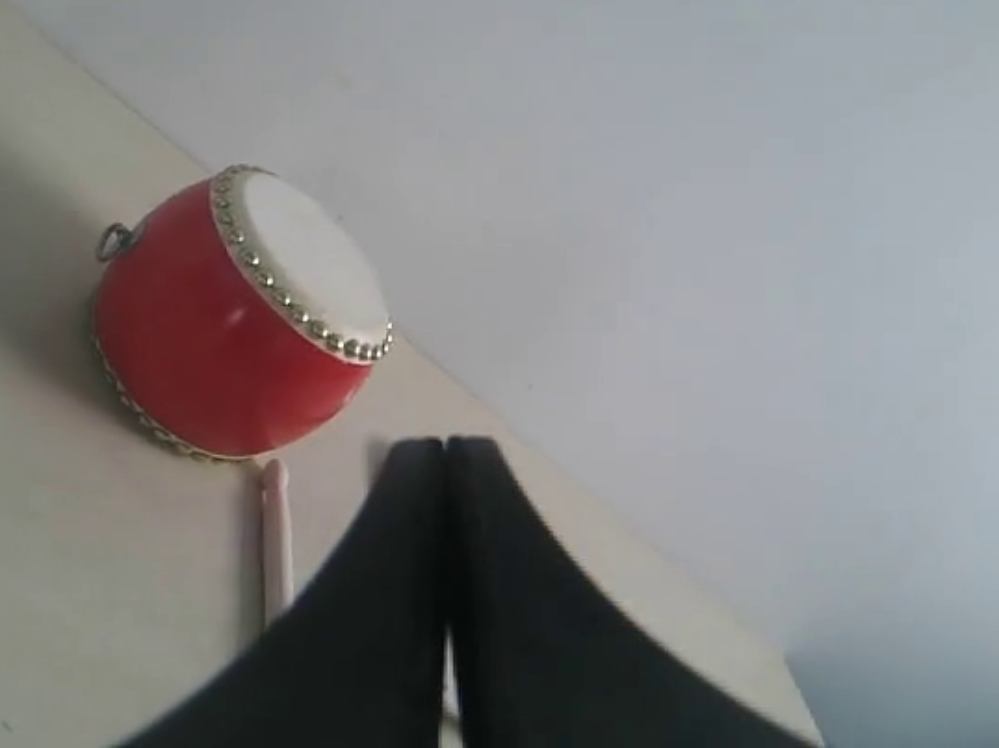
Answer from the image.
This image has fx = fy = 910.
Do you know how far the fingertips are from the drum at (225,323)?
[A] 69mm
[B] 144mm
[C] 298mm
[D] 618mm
C
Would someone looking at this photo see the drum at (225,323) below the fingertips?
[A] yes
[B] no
B
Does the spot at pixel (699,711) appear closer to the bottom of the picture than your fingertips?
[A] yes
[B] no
A
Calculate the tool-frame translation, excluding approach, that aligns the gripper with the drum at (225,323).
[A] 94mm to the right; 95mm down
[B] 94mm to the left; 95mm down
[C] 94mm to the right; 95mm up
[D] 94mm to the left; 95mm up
B
